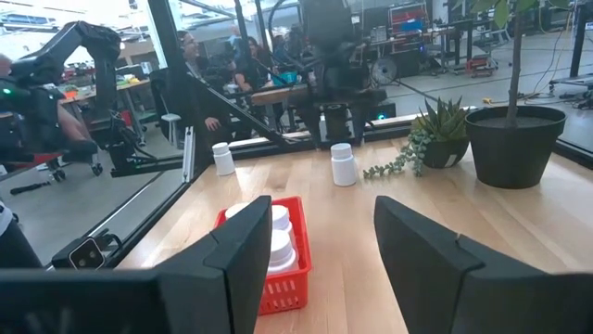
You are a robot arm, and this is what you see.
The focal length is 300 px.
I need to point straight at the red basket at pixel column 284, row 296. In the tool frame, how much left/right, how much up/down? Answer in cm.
Move the gripper 2.1 centimeters left and 16.5 centimeters down.
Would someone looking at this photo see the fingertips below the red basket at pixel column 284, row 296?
No.
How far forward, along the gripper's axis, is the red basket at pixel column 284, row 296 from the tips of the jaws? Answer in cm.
About 13.5 centimeters, forward only.
